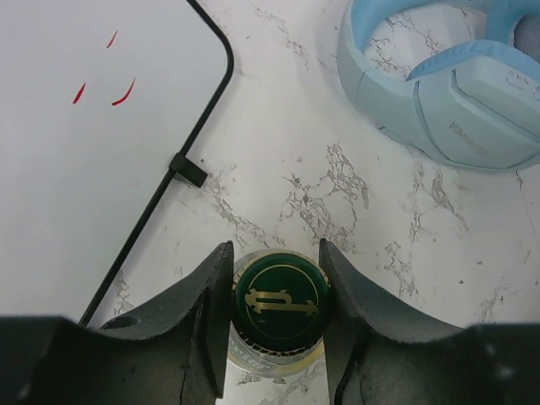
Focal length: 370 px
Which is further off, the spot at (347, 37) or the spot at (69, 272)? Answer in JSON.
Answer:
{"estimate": "spot at (347, 37)"}
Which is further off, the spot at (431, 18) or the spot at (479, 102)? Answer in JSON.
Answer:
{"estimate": "spot at (431, 18)"}
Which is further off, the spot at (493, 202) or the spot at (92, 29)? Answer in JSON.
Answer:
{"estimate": "spot at (493, 202)"}
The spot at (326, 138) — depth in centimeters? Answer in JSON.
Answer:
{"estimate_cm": 31.6}
